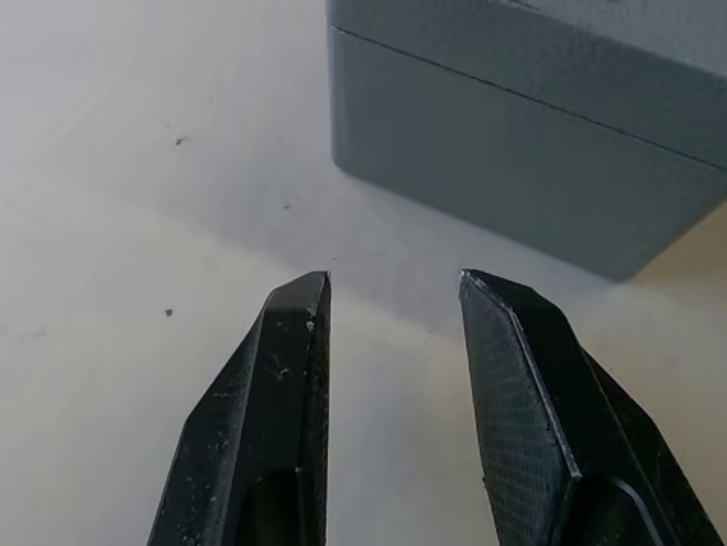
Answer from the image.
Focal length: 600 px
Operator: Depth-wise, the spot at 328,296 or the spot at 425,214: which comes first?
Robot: the spot at 328,296
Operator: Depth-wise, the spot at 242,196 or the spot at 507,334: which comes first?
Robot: the spot at 507,334
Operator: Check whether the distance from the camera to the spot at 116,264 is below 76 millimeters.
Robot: no
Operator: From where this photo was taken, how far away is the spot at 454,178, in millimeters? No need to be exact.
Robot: 120 millimeters
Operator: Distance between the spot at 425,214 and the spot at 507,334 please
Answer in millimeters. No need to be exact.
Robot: 59 millimeters
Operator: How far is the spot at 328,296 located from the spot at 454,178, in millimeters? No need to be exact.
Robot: 44 millimeters
